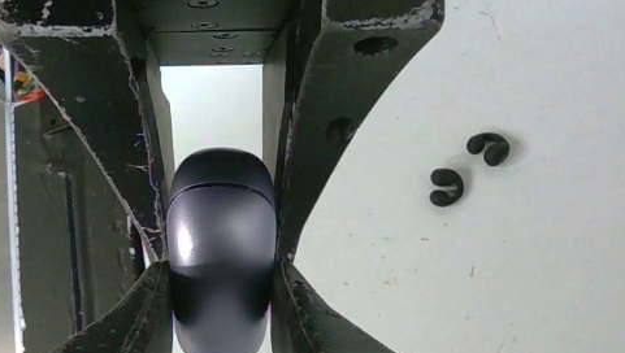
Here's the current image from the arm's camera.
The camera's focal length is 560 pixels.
depth from camera for the surface at [39, 166] I'd estimate 499 millimeters.
depth from camera for the surface at [602, 292] I'd estimate 369 millimeters.
depth from camera for the surface at [515, 318] I'd estimate 376 millimeters.
depth from camera for the surface at [44, 144] I'd estimate 504 millimeters.
depth from camera for the surface at [92, 338] I'd estimate 86 millimeters.
depth from camera for the surface at [326, 97] I'd estimate 119 millimeters.
